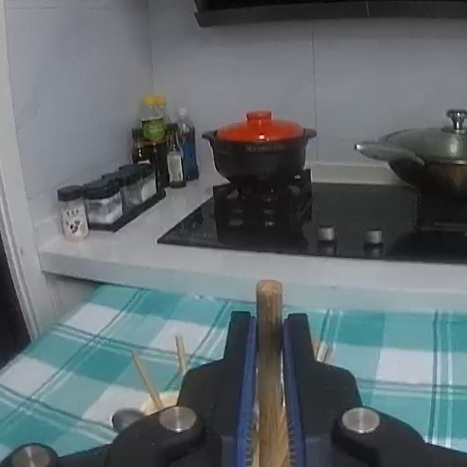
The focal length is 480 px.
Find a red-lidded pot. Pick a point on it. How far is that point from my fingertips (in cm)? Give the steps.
Where the fingertips would meet: at (269, 330), depth ≈ 12.9 cm
Red-lidded pot: at (263, 147), depth ≈ 93.3 cm
Ahead = object depth - fingertip depth = 93.3 - 12.9 = 80.4 cm
Right of the fingertips ≈ -0.4 cm
Down from the fingertips ≈ -13.8 cm
Straight-line distance = sqrt(ahead^2 + right^2 + down^2) = sqrt(80.4^2 + (-0.4)^2 + (-13.8)^2) = 81.6 cm
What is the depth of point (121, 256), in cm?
85.1
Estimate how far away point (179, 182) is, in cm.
124.8
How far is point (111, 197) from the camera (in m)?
0.98
